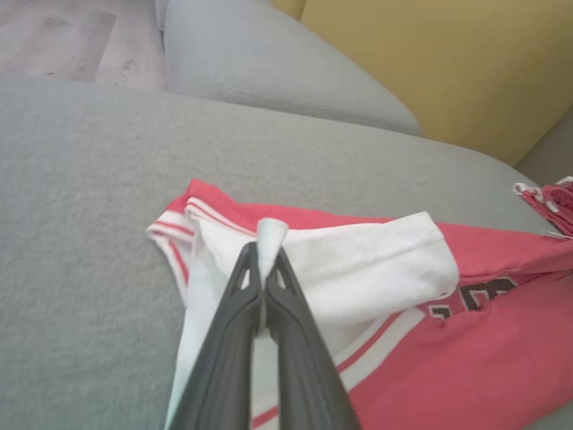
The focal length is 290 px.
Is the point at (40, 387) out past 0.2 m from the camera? No
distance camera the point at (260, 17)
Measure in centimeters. 94.8 cm
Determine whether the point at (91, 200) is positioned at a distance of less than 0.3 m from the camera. Yes
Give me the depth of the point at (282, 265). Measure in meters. 0.093 m
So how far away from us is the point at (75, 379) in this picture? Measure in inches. 4.3 in
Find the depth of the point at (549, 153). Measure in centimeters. 82.1 cm
